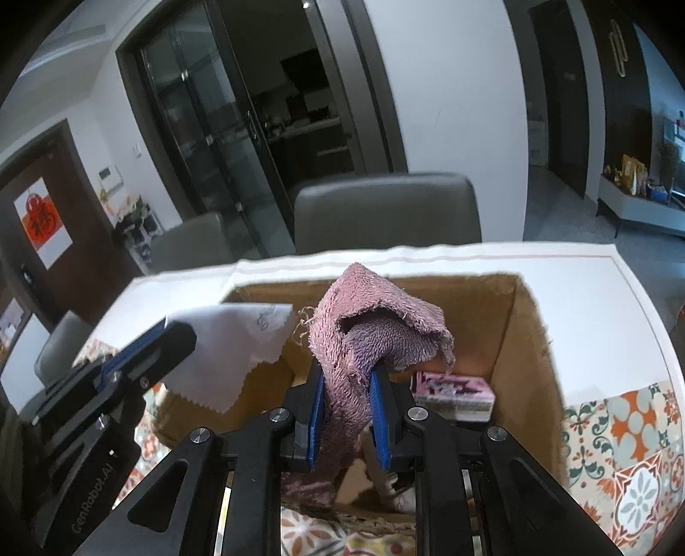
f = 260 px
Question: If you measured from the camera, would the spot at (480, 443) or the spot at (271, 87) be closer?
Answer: The spot at (480, 443)

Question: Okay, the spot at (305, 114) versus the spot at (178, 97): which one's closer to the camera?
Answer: The spot at (178, 97)

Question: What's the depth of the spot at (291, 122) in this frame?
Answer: 293.5 centimeters

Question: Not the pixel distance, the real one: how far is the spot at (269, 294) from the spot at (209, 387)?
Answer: 9.5 centimeters

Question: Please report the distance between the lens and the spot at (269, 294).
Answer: 21.0 centimeters

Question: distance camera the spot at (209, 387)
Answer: 13.6 centimeters

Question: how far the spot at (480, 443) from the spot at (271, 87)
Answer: 370.7 centimeters

